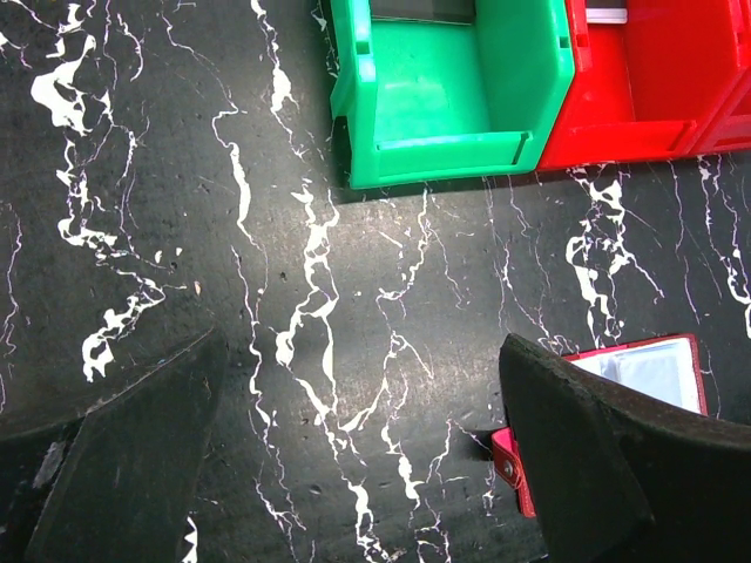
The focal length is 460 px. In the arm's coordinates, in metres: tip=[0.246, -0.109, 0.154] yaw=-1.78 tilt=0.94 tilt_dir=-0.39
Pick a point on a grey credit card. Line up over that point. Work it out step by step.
Grey credit card: pixel (462, 17)
Going straight down, the gripper lands at: (310, 326)
Error right in the picture ≈ 0.099 m
Error up in the picture ≈ 0.209 m
Picture right, in the arm's axes = (cos(yaw), sin(yaw)) = (cos(-1.78), sin(-1.78)) = (-0.208, -0.978)
Picture up, in the arm's axes = (-sin(yaw), cos(yaw)) = (0.978, -0.208)
Move = error right × picture right + error up × picture up = 0.099 × (-0.208, -0.978) + 0.209 × (0.978, -0.208) = (0.184, -0.140) m
Target = tip + move = (0.246, -0.109) + (0.184, -0.140) = (0.430, -0.249) m
Length of the move = √(0.184² + (-0.140)²) = 0.231 m
Lined up to begin with (within 0.02 m)? 0.231 ≥ 0.02, so no
